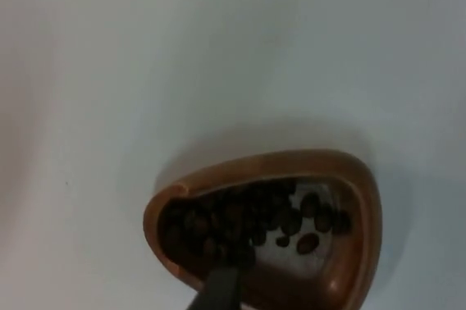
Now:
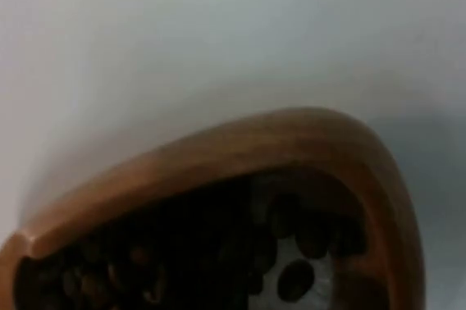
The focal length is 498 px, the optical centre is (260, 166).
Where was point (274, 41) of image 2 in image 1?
[325, 111]
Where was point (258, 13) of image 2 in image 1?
[321, 95]
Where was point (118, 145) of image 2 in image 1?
[226, 148]
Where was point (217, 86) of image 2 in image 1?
[289, 128]
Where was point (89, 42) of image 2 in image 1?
[226, 90]
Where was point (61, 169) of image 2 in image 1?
[190, 154]
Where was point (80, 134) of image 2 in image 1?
[207, 137]
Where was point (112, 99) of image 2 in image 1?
[230, 123]
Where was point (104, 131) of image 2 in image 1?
[220, 139]
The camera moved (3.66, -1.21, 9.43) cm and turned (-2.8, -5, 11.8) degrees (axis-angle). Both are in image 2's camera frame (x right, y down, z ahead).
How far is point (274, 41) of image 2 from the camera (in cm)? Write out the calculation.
Match in image 1: (325, 111)
Lens distortion: small
Without the rotation = (325, 111) rotated by (2.8, 5, -11.8) degrees = (355, 68)
Disparity in x = 355 - 274 = 81 px
Pixels from centre = 355 - 260 = 95 px
Depth = (focal length * move right - pixels from centre * move ahead) / disparity = (498 * 3.66 - 95 * 9.43) / 81 = (1822.68 - 895.85) / 81 = 926.83 / 81 = 11.4 cm
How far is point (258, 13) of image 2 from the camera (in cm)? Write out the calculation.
Match in image 1: (321, 95)
Lens distortion: small
Without the rotation = (321, 95) rotated by (2.8, 5, -11.8) degrees = (347, 53)
Disparity in x = 347 - 258 = 89 px
Pixels from centre = 347 - 260 = 87 px
Depth = (focal length * move right - pixels from centre * move ahead) / disparity = (498 * 3.66 - 87 * 9.43) / 89 = (1822.68 - 820.41) / 89 = 1002.27 / 89 = 11.3 cm
